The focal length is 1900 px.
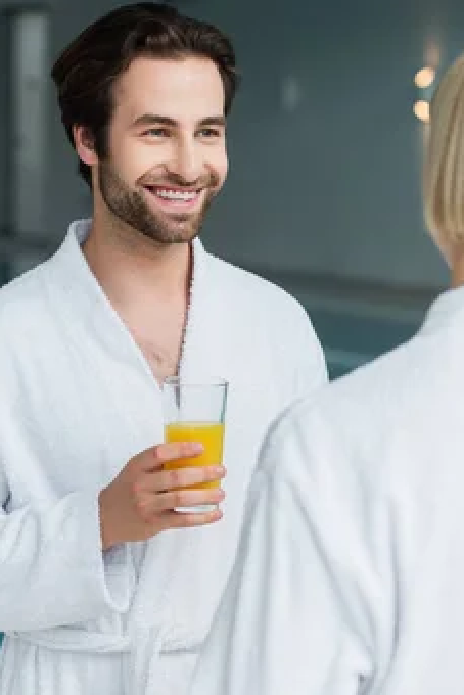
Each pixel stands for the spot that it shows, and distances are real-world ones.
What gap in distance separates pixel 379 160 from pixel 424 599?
1459 centimetres

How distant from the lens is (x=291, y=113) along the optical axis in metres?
16.9

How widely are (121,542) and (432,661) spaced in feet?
2.15

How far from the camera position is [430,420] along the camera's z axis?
4.36ft

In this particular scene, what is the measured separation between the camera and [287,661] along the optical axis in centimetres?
134

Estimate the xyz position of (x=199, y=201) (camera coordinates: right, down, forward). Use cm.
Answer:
(-3, -16, 202)

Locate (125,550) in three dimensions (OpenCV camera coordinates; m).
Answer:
(-0.11, 0.21, 2.00)

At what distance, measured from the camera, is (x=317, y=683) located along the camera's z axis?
134cm

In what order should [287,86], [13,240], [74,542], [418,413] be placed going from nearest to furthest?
[418,413]
[74,542]
[287,86]
[13,240]

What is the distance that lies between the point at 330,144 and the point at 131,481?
14798mm

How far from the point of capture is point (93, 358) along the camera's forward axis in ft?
6.77

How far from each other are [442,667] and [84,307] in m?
0.85

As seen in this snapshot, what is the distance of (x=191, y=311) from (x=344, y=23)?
568 inches

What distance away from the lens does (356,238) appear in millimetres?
16026

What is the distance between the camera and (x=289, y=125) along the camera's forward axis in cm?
1697

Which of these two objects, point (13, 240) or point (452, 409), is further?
point (13, 240)

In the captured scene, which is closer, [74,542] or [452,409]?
[452,409]

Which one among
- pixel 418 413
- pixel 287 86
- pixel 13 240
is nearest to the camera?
pixel 418 413

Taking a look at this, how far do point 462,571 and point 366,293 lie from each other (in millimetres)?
13339

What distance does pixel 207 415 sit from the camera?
179 centimetres

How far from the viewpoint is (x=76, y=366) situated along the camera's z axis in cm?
206

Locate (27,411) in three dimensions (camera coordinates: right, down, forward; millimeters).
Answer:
(-219, 69, 2037)

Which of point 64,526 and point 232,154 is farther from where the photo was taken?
point 232,154
